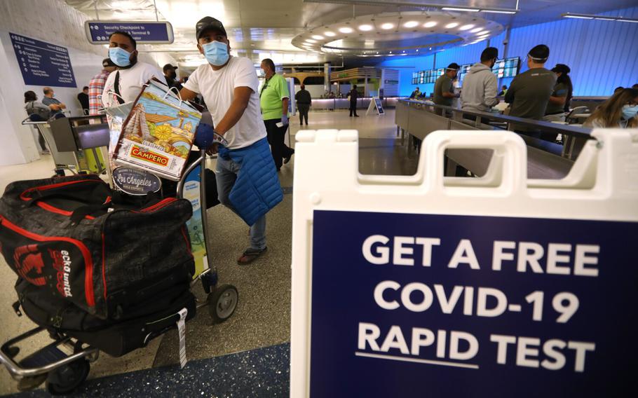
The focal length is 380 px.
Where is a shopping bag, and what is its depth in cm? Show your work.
Position in the image: (158, 132)
Edges: (148, 170), (167, 87)
Size in pixels = √((167 - 148)² + (170 - 87)²) = 85 px
True size ≈ 41.9 cm
Depth = focal length × true size / size in pixels = 380 × 41.9 / 85 = 187.3 cm
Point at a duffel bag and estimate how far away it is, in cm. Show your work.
Position in the image: (112, 331)
Edges: (26, 315), (195, 312)
Size in pixels = √((195 - 26)² + (315 - 312)²) = 169 px
True size ≈ 77.1 cm
Depth = focal length × true size / size in pixels = 380 × 77.1 / 169 = 173.4 cm
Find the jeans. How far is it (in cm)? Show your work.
Position in the image: (224, 192)
Edges: (217, 157), (263, 248)
Size in pixels = √((263 - 217)² + (248 - 157)²) = 102 px
True size ≈ 79.8 cm
Depth = focal length × true size / size in pixels = 380 × 79.8 / 102 = 297.3 cm
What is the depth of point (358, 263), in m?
1.111
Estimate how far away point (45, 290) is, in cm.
171.4
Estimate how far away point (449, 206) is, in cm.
107.1
